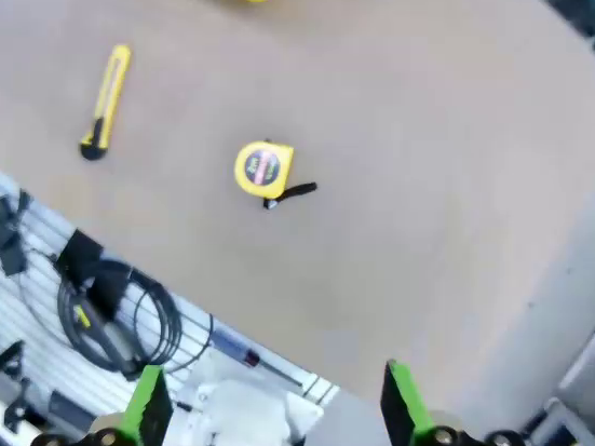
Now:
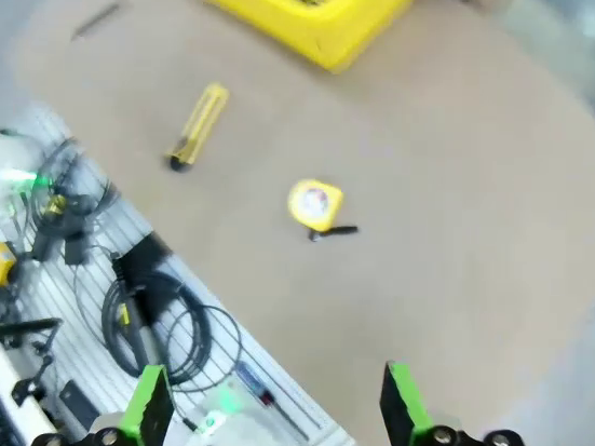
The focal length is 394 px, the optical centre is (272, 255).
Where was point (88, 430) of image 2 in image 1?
[86, 431]
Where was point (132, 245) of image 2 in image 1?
[66, 240]
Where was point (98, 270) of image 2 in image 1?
[41, 274]
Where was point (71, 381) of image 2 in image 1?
[55, 391]
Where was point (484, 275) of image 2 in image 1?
[459, 211]
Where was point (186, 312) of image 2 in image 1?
[144, 294]
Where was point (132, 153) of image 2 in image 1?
[37, 152]
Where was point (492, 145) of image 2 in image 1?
[453, 64]
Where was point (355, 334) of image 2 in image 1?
[334, 296]
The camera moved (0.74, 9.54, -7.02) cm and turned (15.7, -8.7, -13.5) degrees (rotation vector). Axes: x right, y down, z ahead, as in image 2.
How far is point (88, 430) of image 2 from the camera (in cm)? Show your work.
Match in image 1: (86, 431)
Lens distortion: too large to triangulate
Estimated depth ≈ 71.9 cm
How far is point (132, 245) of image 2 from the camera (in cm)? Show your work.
Match in image 1: (66, 240)
Lens distortion: too large to triangulate
Estimated depth ≈ 74.3 cm
